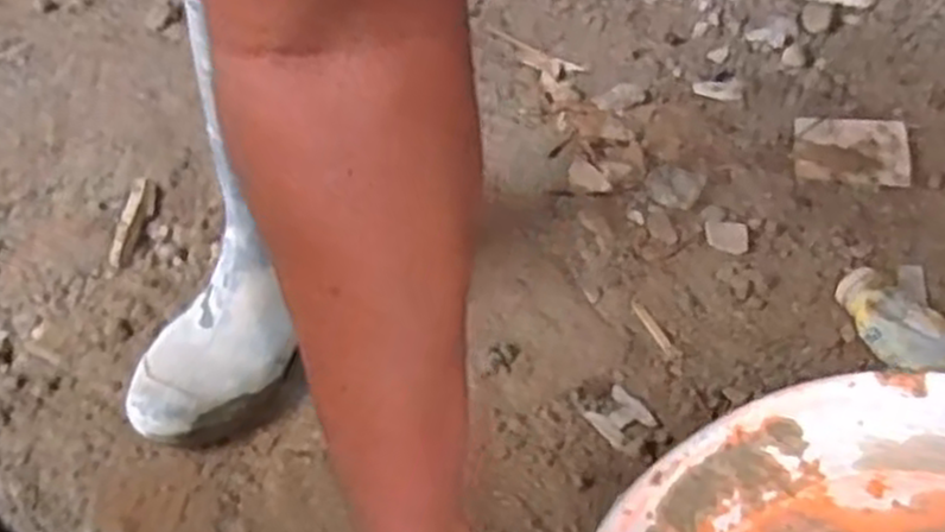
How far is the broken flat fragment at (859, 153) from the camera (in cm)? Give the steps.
Edge pixels: (792, 150), (911, 155)
Actual size ≈ 12.5 cm
Size in pixels = sqrt((911 - 792)^2 + (155 - 150)^2) = 119 px
Focal length ≈ 910 px
Distance = focal length * actual size / size in pixels = 910 * 12.5 / 119 = 95.6 cm
